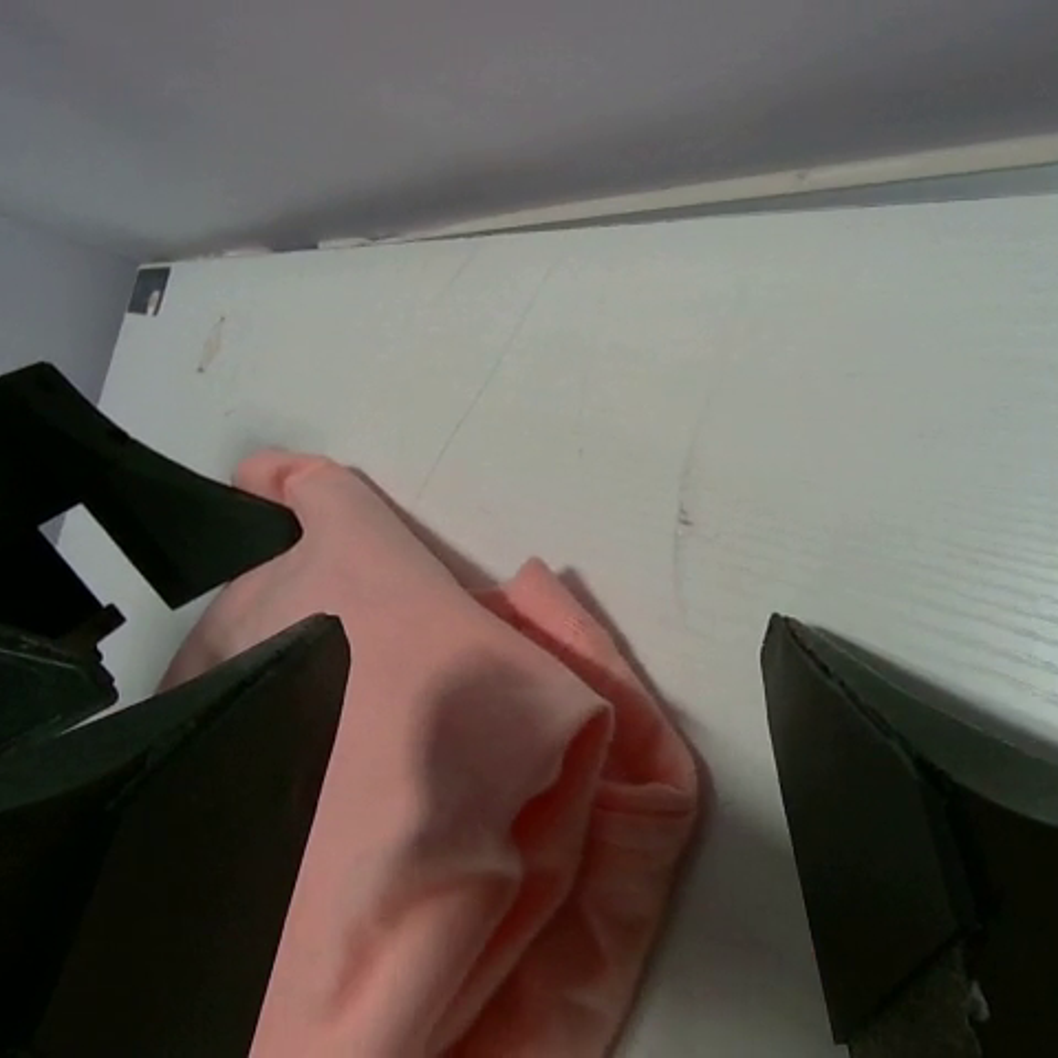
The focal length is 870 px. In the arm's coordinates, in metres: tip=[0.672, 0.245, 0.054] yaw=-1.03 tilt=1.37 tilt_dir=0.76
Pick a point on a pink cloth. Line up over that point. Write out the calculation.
Pink cloth: at (510, 794)
Spot straight below the gripper: (671, 666)
Gap right in the picture ≈ -0.013 m
Gap up in the picture ≈ -0.025 m
Picture right, in the arm's axes = (cos(yaw), sin(yaw)) = (cos(-1.03), sin(-1.03)) = (0.515, -0.857)
Picture up, in the arm's axes = (-sin(yaw), cos(yaw)) = (0.857, 0.515)
Move = gap right · picture right + gap up · picture up = -0.013 · (0.515, -0.857) + (-0.025) · (0.857, 0.515) = (-0.028, -0.002) m
New position = tip + move = (0.672, 0.245) + (-0.028, -0.002) = (0.644, 0.243) m
Length of the move = √((-0.028)² + (-0.002)²) = 0.028 m
Lined up already (within 0.02 m)? 0.028 ≥ 0.02, so no
